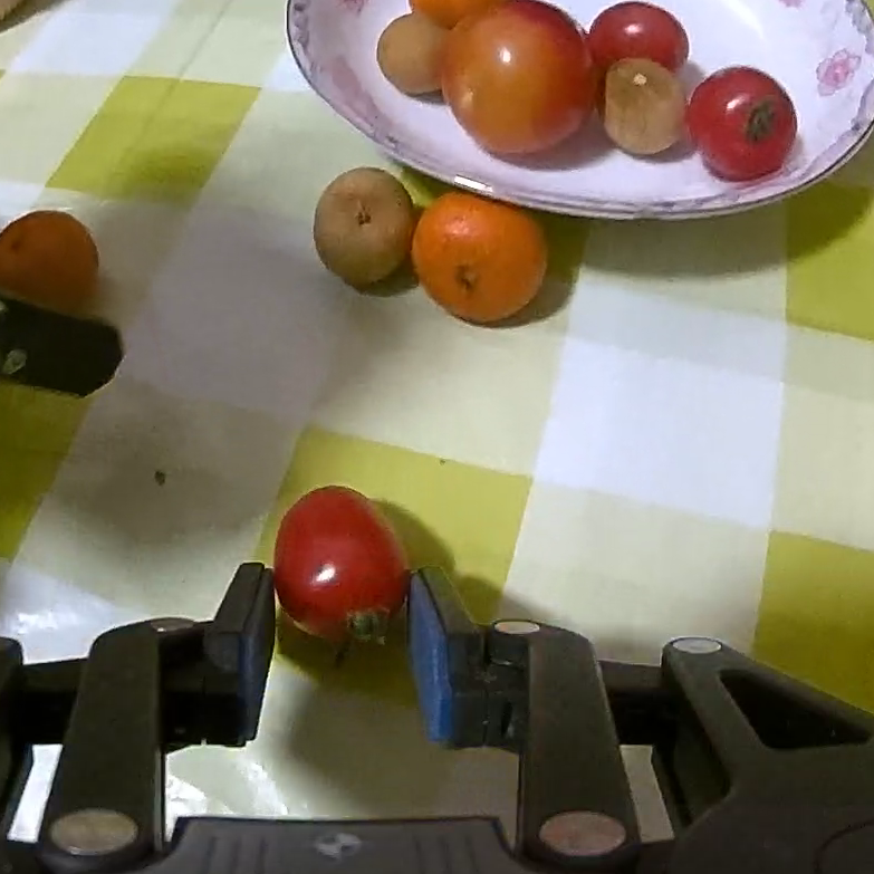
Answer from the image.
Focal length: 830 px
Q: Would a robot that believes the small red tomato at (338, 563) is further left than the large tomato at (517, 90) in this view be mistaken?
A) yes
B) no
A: B) no
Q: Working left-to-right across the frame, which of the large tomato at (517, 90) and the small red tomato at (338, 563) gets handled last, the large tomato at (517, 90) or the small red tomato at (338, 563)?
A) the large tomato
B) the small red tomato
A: A) the large tomato
